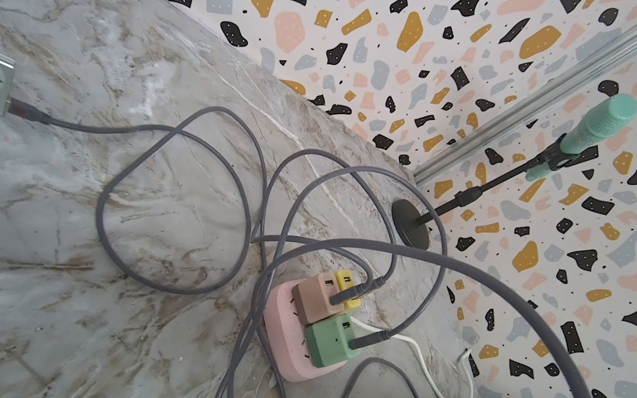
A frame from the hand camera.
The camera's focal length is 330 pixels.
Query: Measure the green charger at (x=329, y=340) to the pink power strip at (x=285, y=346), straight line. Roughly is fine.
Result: ~4 centimetres
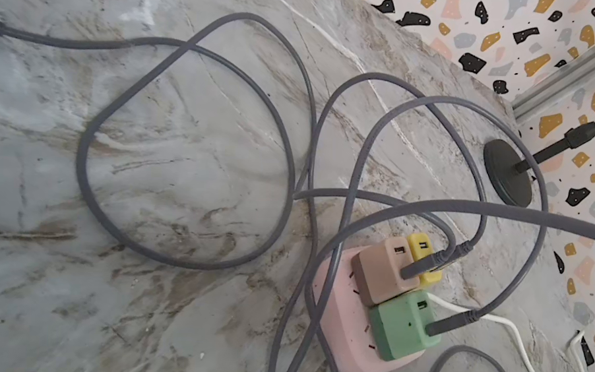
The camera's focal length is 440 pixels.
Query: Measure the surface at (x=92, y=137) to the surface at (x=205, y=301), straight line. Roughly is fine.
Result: ~12 centimetres
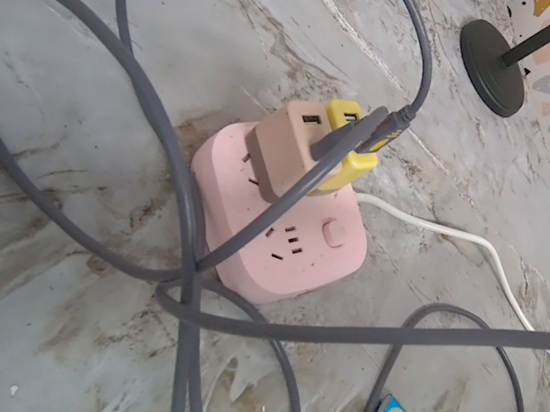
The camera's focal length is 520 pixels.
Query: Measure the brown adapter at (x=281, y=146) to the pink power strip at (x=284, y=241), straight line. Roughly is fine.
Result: ~5 centimetres
